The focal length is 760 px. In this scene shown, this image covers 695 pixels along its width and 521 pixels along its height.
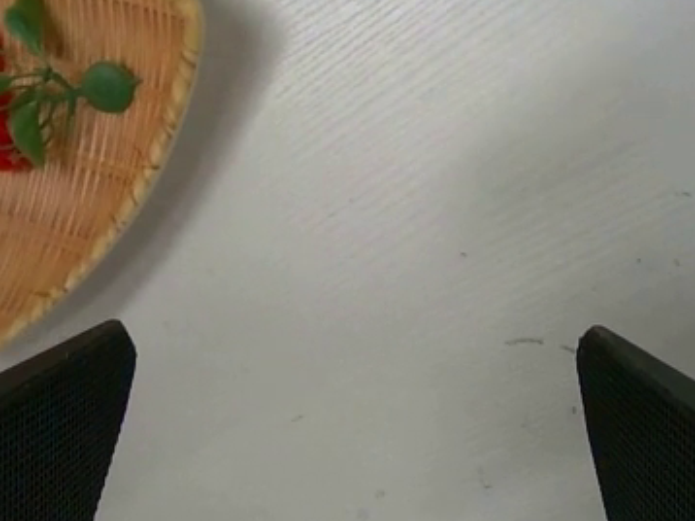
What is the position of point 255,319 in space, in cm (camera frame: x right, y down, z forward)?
(-4.3, 2.8, 35.8)

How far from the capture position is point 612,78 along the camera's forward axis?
0.289m

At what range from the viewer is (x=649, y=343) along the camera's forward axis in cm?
30.5

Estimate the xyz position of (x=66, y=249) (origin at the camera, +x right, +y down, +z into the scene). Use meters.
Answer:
(-0.127, -0.005, 0.351)

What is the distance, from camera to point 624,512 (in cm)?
12.0

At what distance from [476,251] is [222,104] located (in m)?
0.130

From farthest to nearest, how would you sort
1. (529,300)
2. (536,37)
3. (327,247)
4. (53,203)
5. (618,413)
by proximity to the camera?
(53,203) → (327,247) → (529,300) → (536,37) → (618,413)

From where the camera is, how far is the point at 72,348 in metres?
0.128

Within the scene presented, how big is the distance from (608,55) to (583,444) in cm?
16.2

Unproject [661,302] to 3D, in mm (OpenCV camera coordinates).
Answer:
(127, 17, 301)

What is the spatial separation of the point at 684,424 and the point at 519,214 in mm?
221

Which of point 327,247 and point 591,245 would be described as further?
point 327,247

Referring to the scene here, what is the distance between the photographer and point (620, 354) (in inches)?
4.89

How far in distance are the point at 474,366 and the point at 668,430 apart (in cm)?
23.1

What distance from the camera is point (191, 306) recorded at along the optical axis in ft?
1.204

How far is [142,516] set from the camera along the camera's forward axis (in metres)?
0.401

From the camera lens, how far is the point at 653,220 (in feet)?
0.969

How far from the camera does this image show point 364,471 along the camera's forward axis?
0.357 m

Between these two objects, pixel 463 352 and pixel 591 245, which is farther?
pixel 463 352

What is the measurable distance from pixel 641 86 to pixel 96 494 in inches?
9.63

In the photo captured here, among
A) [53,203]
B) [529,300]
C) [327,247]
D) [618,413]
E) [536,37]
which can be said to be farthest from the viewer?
[53,203]

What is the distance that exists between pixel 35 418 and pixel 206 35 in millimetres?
257

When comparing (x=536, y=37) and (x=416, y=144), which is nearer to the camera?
(x=536, y=37)
